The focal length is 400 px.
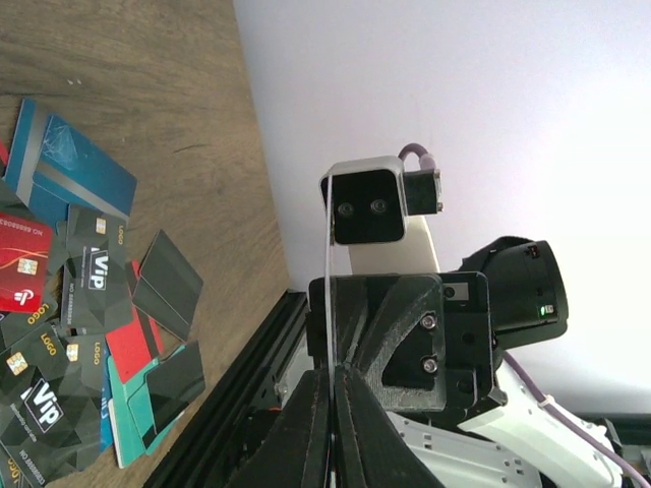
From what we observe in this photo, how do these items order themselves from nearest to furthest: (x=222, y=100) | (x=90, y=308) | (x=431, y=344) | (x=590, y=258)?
(x=431, y=344) < (x=90, y=308) < (x=222, y=100) < (x=590, y=258)

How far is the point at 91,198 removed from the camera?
29.1 cm

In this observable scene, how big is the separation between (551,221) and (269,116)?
0.483 metres

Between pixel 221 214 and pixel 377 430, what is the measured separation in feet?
1.450

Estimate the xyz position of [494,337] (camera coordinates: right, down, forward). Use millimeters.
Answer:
(117, 64, 282)

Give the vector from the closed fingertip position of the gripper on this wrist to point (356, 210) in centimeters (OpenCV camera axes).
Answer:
(1.4, -5.4, 11.7)

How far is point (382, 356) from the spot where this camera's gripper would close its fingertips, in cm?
6.3

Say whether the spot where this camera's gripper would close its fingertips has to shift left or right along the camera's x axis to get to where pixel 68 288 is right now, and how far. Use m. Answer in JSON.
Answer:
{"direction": "left", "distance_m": 0.175}

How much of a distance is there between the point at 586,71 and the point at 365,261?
1.744 feet

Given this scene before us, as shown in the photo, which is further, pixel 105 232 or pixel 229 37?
pixel 229 37

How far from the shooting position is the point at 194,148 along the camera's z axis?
0.435 m

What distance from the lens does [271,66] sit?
0.631 m

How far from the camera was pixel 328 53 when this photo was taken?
0.609 m

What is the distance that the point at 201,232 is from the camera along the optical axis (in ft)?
1.425

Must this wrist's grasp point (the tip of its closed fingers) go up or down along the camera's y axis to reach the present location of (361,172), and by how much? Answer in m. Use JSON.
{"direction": "up", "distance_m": 0.073}

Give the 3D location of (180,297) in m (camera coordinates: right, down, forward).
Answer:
(-0.145, 0.048, 0.387)

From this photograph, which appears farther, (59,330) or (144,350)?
(144,350)

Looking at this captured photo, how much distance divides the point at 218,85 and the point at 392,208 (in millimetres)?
383

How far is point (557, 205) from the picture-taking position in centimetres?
61.3

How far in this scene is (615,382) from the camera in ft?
2.292

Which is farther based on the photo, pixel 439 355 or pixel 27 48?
pixel 27 48

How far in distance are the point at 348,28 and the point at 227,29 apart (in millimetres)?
180

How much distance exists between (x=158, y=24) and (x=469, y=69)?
16.57 inches

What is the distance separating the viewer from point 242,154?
1.797 feet

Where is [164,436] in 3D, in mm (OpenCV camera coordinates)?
(-146, 167, 348)

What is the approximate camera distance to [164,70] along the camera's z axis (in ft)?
1.286

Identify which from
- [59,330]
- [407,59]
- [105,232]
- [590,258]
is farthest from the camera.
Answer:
[590,258]
